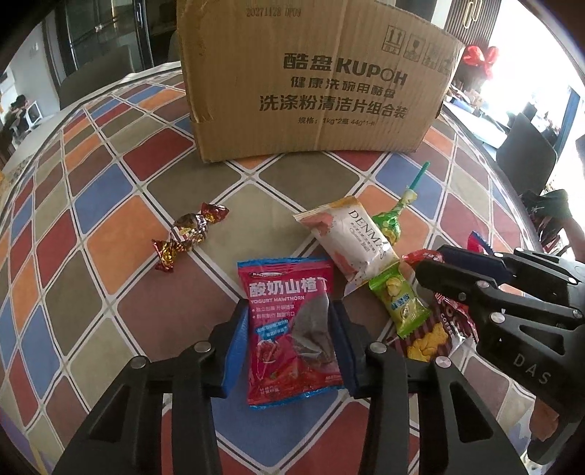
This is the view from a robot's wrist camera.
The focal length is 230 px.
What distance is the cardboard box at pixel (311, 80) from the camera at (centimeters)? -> Around 12.5 centimeters
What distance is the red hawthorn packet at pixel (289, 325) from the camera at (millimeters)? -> Around 109 millimeters
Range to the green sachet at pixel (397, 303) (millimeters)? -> Around 120 millimeters
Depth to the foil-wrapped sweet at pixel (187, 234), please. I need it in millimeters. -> Around 129 millimeters
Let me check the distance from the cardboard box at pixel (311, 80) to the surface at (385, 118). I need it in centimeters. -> Around 8.1 centimeters
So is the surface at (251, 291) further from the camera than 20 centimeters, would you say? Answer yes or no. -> No
